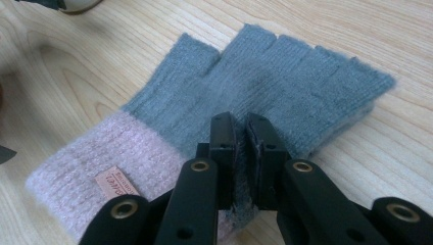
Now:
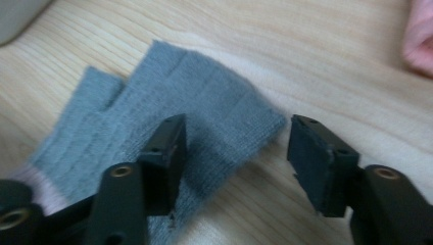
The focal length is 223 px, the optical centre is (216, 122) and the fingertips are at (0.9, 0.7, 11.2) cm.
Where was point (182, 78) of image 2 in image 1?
[277, 55]
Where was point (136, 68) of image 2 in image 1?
[230, 45]
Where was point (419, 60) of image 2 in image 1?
out of view
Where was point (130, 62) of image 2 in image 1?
[210, 40]
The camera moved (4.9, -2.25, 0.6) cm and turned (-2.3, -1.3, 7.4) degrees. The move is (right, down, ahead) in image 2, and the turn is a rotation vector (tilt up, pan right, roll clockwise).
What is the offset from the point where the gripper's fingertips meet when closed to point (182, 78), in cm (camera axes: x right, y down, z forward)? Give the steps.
Match in image 1: (277, 55)
Lens distortion: small
Without the rotation = (277, 55) rotated by (2.3, 1.3, -7.4) degrees = (273, 37)
Disparity in x = 273 - 182 = 91 px
Pixels from centre = 273 - 216 = 57 px
Depth = (focal length * move right - pixels from centre * move ahead) / disparity = (223 * 4.9 - 57 * 0.6) / 91 = (1092.7 - 34.2) / 91 = 1058.5 / 91 = 11.6 cm
Right of the camera = (x - centre x) * depth / focal length = (182 - 216) * 11.6 / 223 = -1.8 cm
Down from the camera = (y - centre y) * depth / focal length = (78 - 122) * 11.6 / 223 = -2.3 cm
From the fingertips = (right, down, depth) - fingertips = (-1.8, -2.3, 11.6) - (0.9, 0.7, 11.2) = (-2.7, -3.0, 0.4) cm
Would closing now pinch that exact spot? no
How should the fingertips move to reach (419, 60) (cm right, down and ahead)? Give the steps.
Match in image 1: out of view, so can't triangulate
Estimated depth ≈ 10.0 cm
Right of the camera = (x - centre x) * depth / focal length = (419 - 216) * 10.0 / 223 = 9.1 cm
Down from the camera = (y - centre y) * depth / focal length = (60 - 122) * 10.0 / 223 = -2.8 cm
From the fingertips = (right, down, depth) - fingertips = (9.1, -2.8, 10.0) - (0.9, 0.7, 11.2) = (8.2, -3.5, -1.2) cm
Would closing now pinch that exact spot? no
